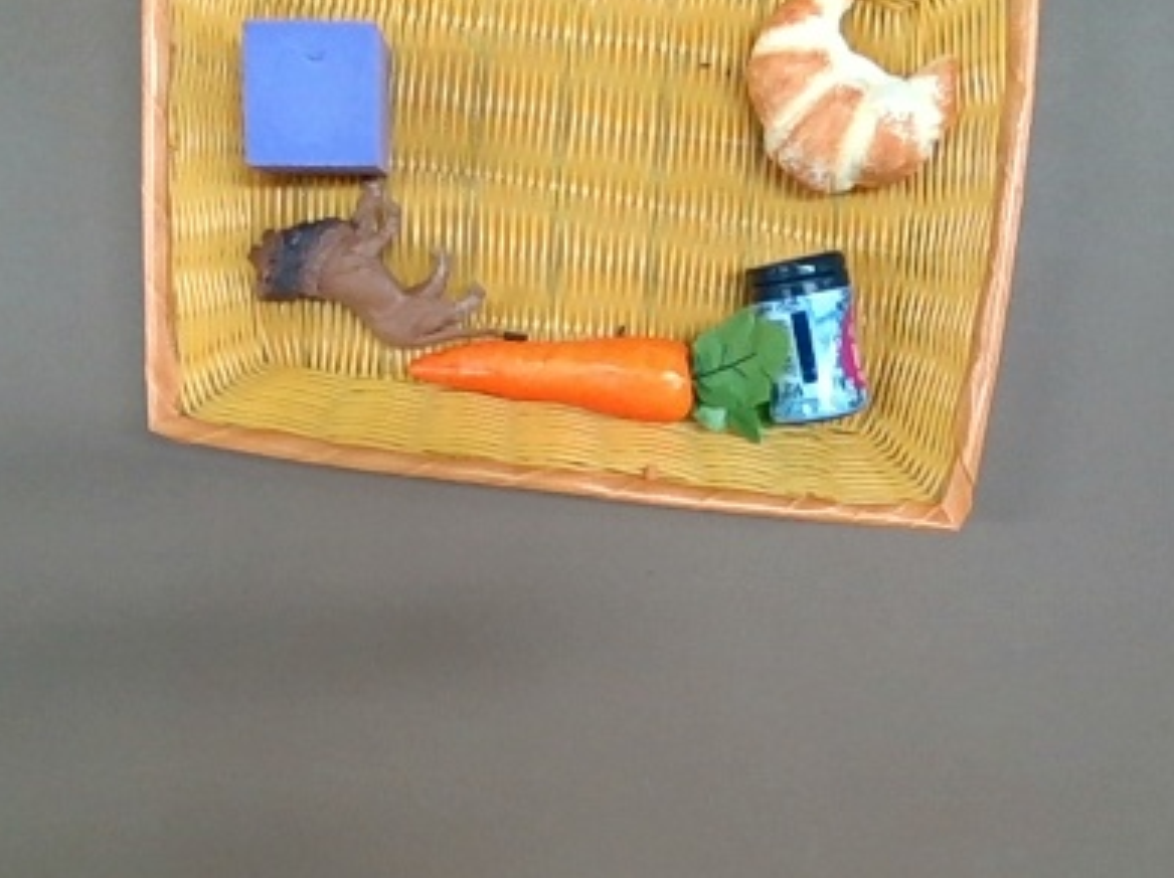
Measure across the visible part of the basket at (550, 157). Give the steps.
Real span ~ 39.3 cm
Edge pixels: (146, 112), (1018, 211)
Span in pixels = sqrt((1018 - 146)**2 + (211 - 112)**2) = 878 px
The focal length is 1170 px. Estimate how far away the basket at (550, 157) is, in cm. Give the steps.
Depth = focal length * real span / span in pixels = 1170 * 39.3 / 878 = 52.4 cm
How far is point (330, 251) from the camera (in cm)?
56.2
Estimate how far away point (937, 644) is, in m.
0.629
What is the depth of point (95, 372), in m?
0.597
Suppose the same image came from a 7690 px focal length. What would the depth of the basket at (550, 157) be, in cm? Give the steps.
Depth = focal length * real span / span in pixels = 7690 * 39.3 / 878 = 344.2 cm
